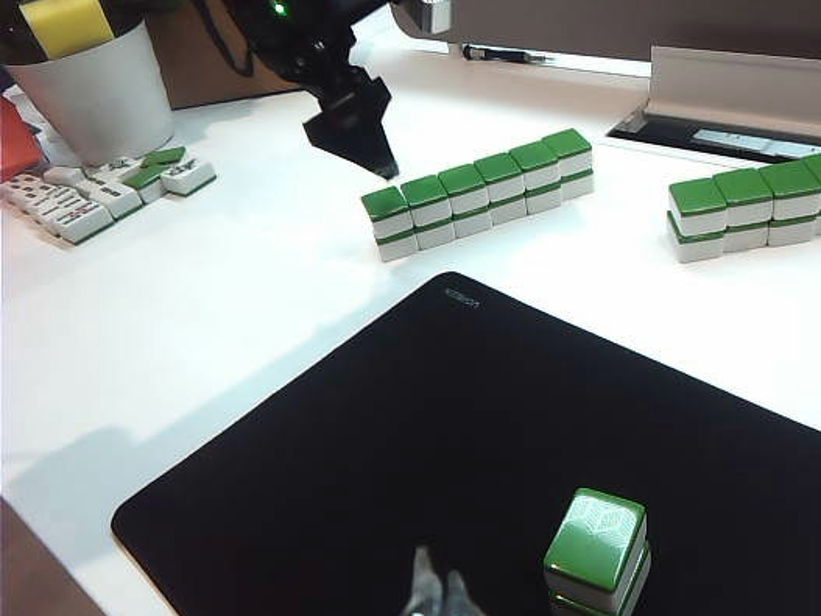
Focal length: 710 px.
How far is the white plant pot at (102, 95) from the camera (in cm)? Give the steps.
Real size ≈ 12.0 cm
Edge pixels: (79, 53), (112, 158)
Size in pixels = √((112 - 79)² + (158 - 53)²) = 110 px
Depth = focal length × real size / size in pixels = 710 × 12.0 / 110 = 77.5 cm
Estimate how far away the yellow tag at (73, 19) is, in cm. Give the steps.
Real size ≈ 6.8 cm
Edge pixels: (35, 32), (101, 10)
Size in pixels = √((101 - 35)² + (32 - 10)²) = 70 px
Depth = focal length × real size / size in pixels = 710 × 6.8 / 70 = 69.0 cm
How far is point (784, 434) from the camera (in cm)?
39.1
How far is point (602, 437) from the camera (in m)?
0.41
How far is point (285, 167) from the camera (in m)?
0.77
